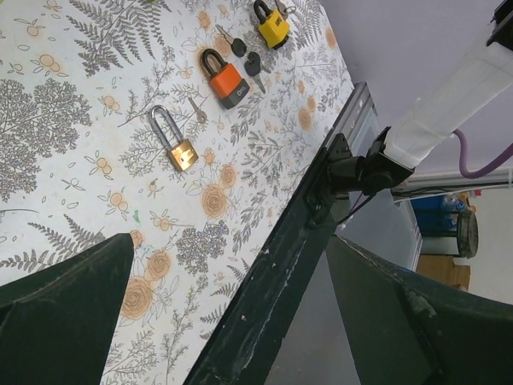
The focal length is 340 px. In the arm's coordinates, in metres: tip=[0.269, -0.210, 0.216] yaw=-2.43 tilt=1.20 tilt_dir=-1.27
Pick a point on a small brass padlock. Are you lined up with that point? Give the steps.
Small brass padlock: pixel (182, 154)
Spot straight below the gripper: (63, 245)
Offset right in the image ≈ 0.110 m
Offset up in the image ≈ 0.100 m
Image right, in the arm's axes = (cos(yaw), sin(yaw)) = (cos(-2.43), sin(-2.43)) = (-0.757, -0.653)
Image up, in the arm's axes = (-sin(yaw), cos(yaw)) = (0.653, -0.757)
Move = offset right × image right + offset up × image up = 0.110 × (-0.757, -0.653) + 0.100 × (0.653, -0.757) = (-0.018, -0.148) m
Goal = tip + move = (0.269, -0.210) + (-0.018, -0.148) = (0.251, -0.358) m
Distance to move = √((-0.018)² + (-0.148)²) = 0.149 m
Lined up (within 0.02 m)? 0.149 ≥ 0.02, so no
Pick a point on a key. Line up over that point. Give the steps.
Key: pixel (201, 115)
Spot straight below the gripper: (63, 245)
Offset right in the image ≈ 0.143 m
Offset up in the image ≈ 0.158 m
Image right, in the arm's axes = (cos(yaw), sin(yaw)) = (cos(-2.43), sin(-2.43)) = (-0.757, -0.653)
Image up, in the arm's axes = (-sin(yaw), cos(yaw)) = (0.653, -0.757)
Move = offset right × image right + offset up × image up = 0.143 × (-0.757, -0.653) + 0.158 × (0.653, -0.757) = (-0.005, -0.213) m
Goal = tip + move = (0.269, -0.210) + (-0.005, -0.213) = (0.264, -0.423) m
Distance to move = √((-0.005)² + (-0.213)²) = 0.213 m
Lined up to begin with (within 0.02 m)? 0.213 ≥ 0.02, so no
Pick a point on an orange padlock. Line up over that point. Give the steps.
Orange padlock: pixel (227, 83)
Spot straight below the gripper: (63, 245)
Offset right in the image ≈ 0.166 m
Offset up in the image ≈ 0.200 m
Image right, in the arm's axes = (cos(yaw), sin(yaw)) = (cos(-2.43), sin(-2.43)) = (-0.757, -0.653)
Image up, in the arm's axes = (-sin(yaw), cos(yaw)) = (0.653, -0.757)
Move = offset right × image right + offset up × image up = 0.166 × (-0.757, -0.653) + 0.200 × (0.653, -0.757) = (0.005, -0.260) m
Goal = tip + move = (0.269, -0.210) + (0.005, -0.260) = (0.274, -0.470) m
Distance to move = √(0.005² + (-0.260)²) = 0.260 m
Lined up to begin with (within 0.02 m)? 0.260 ≥ 0.02, so no
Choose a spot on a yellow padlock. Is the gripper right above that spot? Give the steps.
Yellow padlock: pixel (272, 27)
Spot straight below the gripper: (63, 245)
Offset right in the image ≈ 0.246 m
Offset up in the image ≈ 0.314 m
Image right, in the arm's axes = (cos(yaw), sin(yaw)) = (cos(-2.43), sin(-2.43)) = (-0.757, -0.653)
Image up, in the arm's axes = (-sin(yaw), cos(yaw)) = (0.653, -0.757)
Move = offset right × image right + offset up × image up = 0.246 × (-0.757, -0.653) + 0.314 × (0.653, -0.757) = (0.019, -0.398) m
Goal = tip + move = (0.269, -0.210) + (0.019, -0.398) = (0.288, -0.608) m
Distance to move = √(0.019² + (-0.398)²) = 0.398 m
Lined up (within 0.02 m)? 0.398 ≥ 0.02, so no
